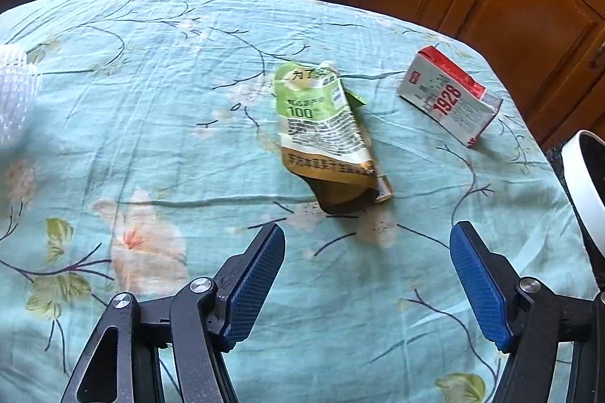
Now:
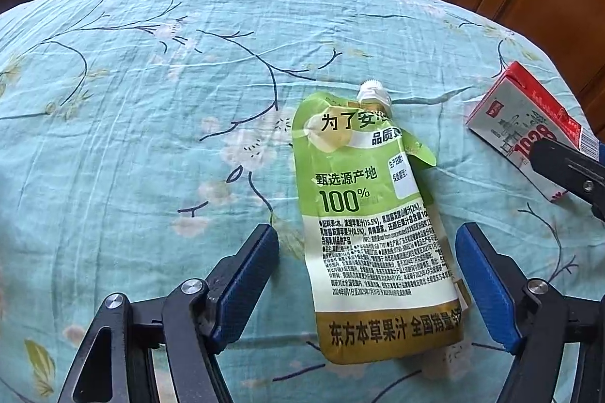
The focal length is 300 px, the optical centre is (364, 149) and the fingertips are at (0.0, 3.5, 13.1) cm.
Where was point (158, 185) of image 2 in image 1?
[183, 110]
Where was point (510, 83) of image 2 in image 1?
[422, 57]
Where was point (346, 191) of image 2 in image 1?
[305, 108]
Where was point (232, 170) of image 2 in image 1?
[234, 105]
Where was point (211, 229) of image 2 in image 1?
[218, 135]
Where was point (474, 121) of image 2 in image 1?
[401, 88]
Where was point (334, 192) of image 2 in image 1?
[298, 108]
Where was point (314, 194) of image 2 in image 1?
[285, 108]
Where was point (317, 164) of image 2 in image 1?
[288, 95]
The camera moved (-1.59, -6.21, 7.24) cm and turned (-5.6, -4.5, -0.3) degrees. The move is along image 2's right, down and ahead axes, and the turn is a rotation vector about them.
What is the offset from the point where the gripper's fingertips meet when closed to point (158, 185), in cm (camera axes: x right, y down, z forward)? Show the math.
Match in image 1: (183, 110)
Lens distortion: too large to triangulate
Depth by eye ≈ 11.5 cm
Right of the camera ≈ -9.6 cm
Down from the camera ≈ 1.7 cm
From the fingertips = (right, down, depth) - fingertips = (-9.6, 1.7, 11.5) - (0.0, 3.5, 13.1) = (-9.6, -1.8, -1.6) cm
Would the fingertips close on that exact spot? no
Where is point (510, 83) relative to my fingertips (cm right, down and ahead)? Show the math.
Match in image 1: (422, 57)
Lens distortion: noticeable, but triangulation still works here
Without the rotation = (422, 57) rotated by (5.6, 4.5, 0.3) degrees = (450, 22)
Disparity in y = 22 - 83 = -61 px
Pixels from centre = 22 - 149 = -127 px
Depth = (focal length · move down - pixels from centre · move ahead) / disparity = (300 · (-6.21) - (-127) · 7.24) / (-61) = (-1863 - (-919.48)) / (-61) = -943.52 / (-61) = 15.5 cm
Right of the camera ≈ 8.5 cm
Down from the camera ≈ -3.8 cm
From the fingertips = (right, down, depth) - fingertips = (8.5, -3.8, 15.5) - (0.0, 3.5, 13.1) = (8.5, -7.3, 2.4) cm
Would the fingertips close on that exact spot? no
